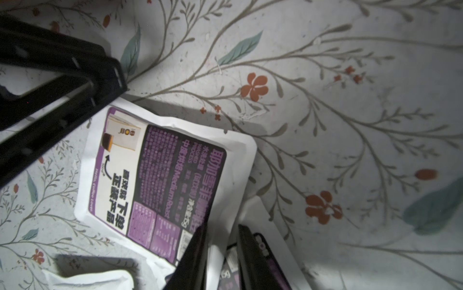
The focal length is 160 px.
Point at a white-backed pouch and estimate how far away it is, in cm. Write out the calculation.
Location: (160, 165)
Edges: (139, 253), (178, 119)
Size in the image = sqrt((178 - 139)^2 + (253 - 119)^2) = 140 px
Real size: about 9.8 cm
Distance from the camera = focal length * real size / size in the image = 160 * 9.8 / 140 = 11.2 cm
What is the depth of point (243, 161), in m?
0.100
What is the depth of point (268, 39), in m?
0.093
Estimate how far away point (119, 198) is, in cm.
12.2
